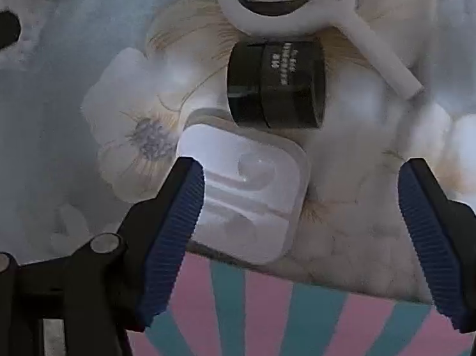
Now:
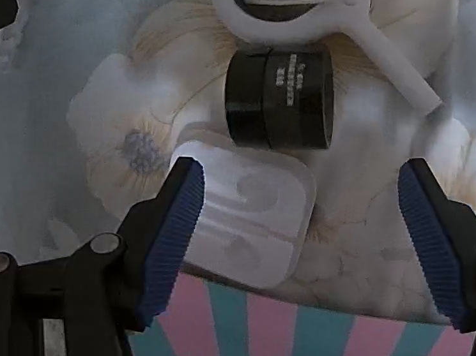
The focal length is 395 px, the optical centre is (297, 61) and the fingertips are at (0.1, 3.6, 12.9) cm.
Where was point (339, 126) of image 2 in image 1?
[330, 109]
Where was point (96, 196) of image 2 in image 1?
[107, 181]
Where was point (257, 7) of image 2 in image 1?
[257, 4]
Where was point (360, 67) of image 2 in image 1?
[349, 56]
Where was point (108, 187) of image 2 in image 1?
[118, 173]
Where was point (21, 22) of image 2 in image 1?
[39, 25]
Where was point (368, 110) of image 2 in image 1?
[357, 95]
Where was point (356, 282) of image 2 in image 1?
[348, 260]
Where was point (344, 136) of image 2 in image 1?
[335, 118]
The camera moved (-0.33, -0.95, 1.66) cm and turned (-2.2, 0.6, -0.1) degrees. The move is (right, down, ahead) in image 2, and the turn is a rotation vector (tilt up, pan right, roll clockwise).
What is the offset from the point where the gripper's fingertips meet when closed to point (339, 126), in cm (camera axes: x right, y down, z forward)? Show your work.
In image 1: (330, 109)
Lens distortion: small
Corrected for the turn = (330, 109) rotated by (2.2, -0.6, 0.1) degrees = (326, 94)
Parallax in y = 94 - 126 = -32 px
Pixels from centre = 94 - 61 = 33 px
Depth = (focal length × move down - pixels from centre × move ahead) / parallax = (395 × (-0.95) - 33 × 1.66) / (-32) = (-375.25 - 54.78) / (-32) = -430.03 / (-32) = 13.4 cm
Right of the camera = (x - centre x) × depth / focal length = (339 - 297) × 13.4 / 395 = 1.4 cm
Down from the camera = (y - centre y) × depth / focal length = (126 - 61) × 13.4 / 395 = 2.2 cm
From the fingertips = (right, down, depth) - fingertips = (1.4, 2.2, 13.4) - (0.1, 3.6, 12.9) = (1.3, -1.4, 0.5) cm
Is that point where the fingertips would close? maybe
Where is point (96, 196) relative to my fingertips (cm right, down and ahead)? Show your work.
In image 1: (107, 181)
Lens distortion: too large to triangulate
Depth by eye ≈ 15.7 cm
Right of the camera ≈ -9.2 cm
Down from the camera ≈ 6.2 cm
From the fingertips = (right, down, depth) - fingertips = (-9.2, 6.2, 15.7) - (0.1, 3.6, 12.9) = (-9.3, 2.6, 2.8) cm
Is that point where the fingertips would close? no
